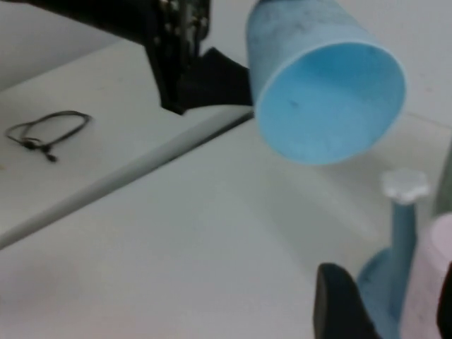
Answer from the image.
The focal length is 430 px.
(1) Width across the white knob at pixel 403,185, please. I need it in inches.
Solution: 1.4 in
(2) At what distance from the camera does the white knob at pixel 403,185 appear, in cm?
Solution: 29.8 cm
